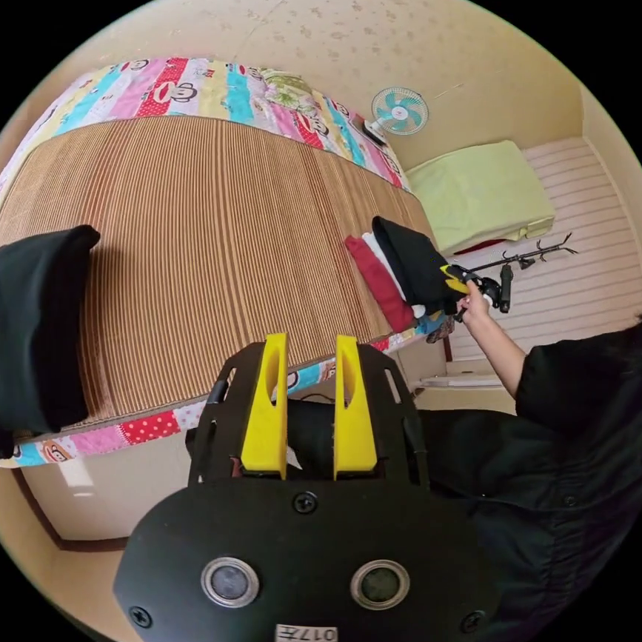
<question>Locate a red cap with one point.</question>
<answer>I don't see the red cap anywhere in the frame.</answer>
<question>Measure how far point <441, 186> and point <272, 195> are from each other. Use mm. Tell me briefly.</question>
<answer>They're about 2075 millimeters apart.</answer>
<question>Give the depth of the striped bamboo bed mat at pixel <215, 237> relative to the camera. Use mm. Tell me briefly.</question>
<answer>396 millimeters, roughly.</answer>
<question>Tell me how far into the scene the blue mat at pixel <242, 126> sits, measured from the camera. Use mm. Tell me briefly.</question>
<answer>I can't tell, because I don't see any blue mat.</answer>
